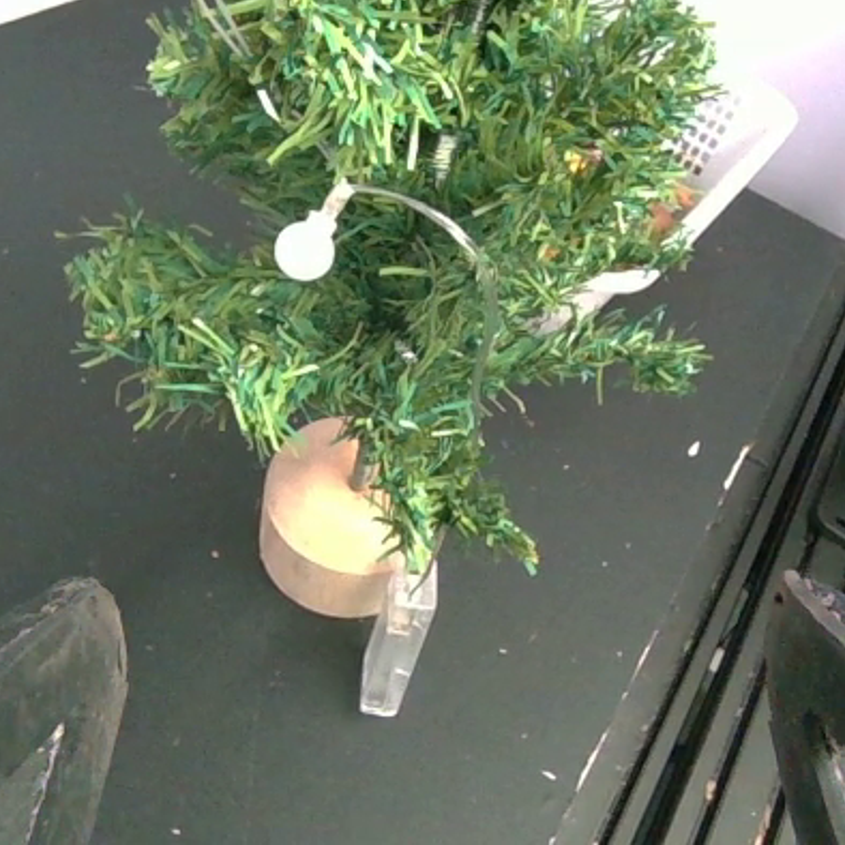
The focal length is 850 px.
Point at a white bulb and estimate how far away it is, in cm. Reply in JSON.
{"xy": [305, 249], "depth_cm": 22.0}
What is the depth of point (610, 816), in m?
0.401
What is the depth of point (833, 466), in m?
0.566
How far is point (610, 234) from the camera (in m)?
0.302
